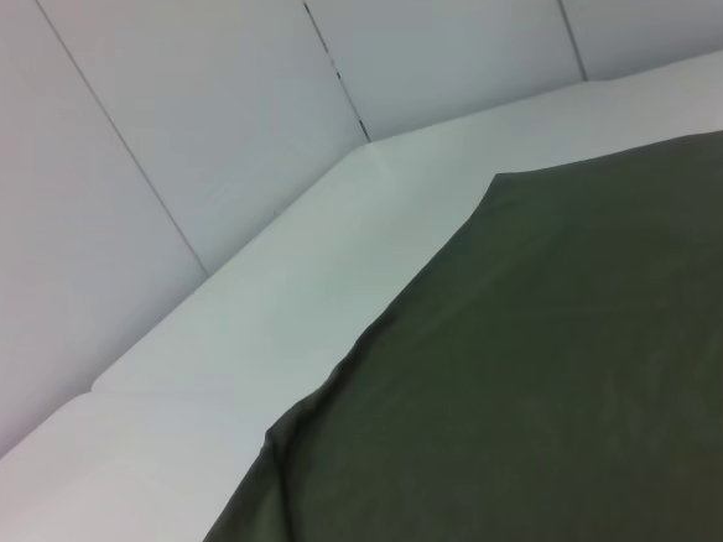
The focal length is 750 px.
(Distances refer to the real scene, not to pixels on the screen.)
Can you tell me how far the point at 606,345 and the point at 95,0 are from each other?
2.407ft

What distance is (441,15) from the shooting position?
3.293ft

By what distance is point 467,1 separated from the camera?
97.0cm

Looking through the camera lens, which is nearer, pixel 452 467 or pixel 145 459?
pixel 452 467

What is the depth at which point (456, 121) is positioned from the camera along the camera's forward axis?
3.495 ft

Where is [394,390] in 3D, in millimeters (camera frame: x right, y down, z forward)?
(23, 86, 535)

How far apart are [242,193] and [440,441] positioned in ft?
2.17

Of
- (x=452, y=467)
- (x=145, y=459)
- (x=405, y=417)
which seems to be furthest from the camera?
(x=145, y=459)

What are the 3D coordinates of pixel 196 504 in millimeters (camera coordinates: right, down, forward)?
(-116, 164, 530)

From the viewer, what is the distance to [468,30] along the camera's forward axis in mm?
992

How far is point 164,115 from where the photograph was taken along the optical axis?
962mm

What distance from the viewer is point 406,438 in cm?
48.0

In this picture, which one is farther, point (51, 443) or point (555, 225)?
point (51, 443)

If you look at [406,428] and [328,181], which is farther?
[328,181]

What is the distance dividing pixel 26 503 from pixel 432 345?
385mm

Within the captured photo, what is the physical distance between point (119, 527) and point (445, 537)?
27.5cm

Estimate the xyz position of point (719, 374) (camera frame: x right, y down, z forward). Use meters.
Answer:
(0.191, 0.055, 0.403)

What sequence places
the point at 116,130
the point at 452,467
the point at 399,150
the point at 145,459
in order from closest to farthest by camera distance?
the point at 452,467, the point at 145,459, the point at 116,130, the point at 399,150

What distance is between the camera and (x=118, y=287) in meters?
0.91

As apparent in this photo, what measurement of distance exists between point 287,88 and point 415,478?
790mm

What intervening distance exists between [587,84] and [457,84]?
19.3cm

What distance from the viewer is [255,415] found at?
600 millimetres

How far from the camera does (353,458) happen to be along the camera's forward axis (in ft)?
1.60
